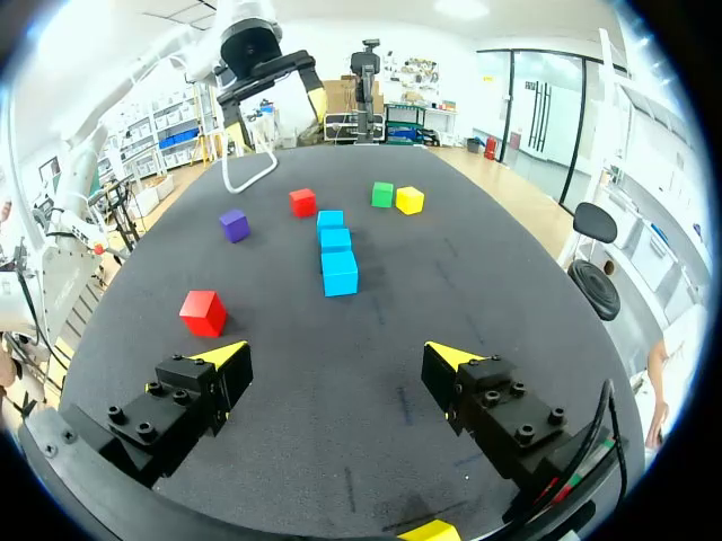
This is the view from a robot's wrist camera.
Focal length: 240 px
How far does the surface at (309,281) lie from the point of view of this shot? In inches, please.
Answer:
The camera is 9.4 inches from the surface at (309,281).
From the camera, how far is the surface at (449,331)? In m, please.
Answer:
Approximately 0.189 metres.
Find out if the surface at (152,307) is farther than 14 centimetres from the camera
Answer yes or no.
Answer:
Yes
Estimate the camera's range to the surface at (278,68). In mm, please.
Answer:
About 215 millimetres.
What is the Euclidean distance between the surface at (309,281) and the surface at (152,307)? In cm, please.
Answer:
Straight line: 19.1 centimetres.
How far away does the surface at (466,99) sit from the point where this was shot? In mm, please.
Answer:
It's about 3366 millimetres away.
